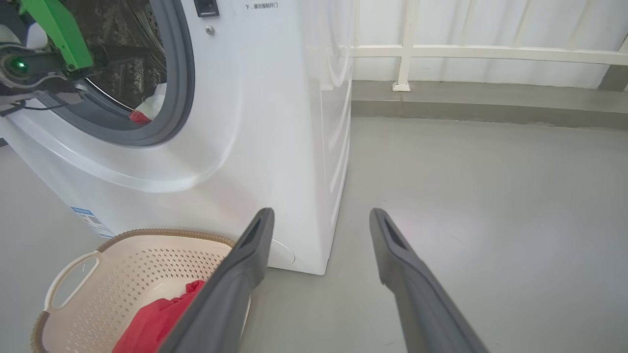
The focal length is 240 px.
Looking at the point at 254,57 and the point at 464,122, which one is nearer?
the point at 254,57

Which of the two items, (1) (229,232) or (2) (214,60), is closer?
(2) (214,60)

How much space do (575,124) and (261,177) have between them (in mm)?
1204

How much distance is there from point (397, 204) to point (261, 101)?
50.2cm

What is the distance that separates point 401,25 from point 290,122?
91.5cm

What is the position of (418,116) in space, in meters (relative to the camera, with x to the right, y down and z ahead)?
(0.434, -0.242, 0.964)

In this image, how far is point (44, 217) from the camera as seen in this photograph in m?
0.714

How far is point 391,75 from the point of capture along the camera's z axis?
1041 millimetres

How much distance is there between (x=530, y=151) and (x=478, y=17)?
20.66 inches

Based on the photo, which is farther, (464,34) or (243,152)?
(464,34)

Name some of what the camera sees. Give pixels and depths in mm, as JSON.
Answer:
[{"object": "low kerb", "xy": [491, 110], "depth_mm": 889}, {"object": "white railing", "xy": [491, 51], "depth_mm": 865}]

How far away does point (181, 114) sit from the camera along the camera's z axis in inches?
11.93

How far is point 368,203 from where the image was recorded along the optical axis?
635mm

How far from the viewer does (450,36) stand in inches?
36.04

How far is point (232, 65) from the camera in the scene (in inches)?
9.62

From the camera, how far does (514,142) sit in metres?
0.799

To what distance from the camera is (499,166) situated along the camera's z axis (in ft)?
2.345

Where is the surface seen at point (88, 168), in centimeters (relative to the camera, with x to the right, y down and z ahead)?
(-38.9, -1.3, 41.0)
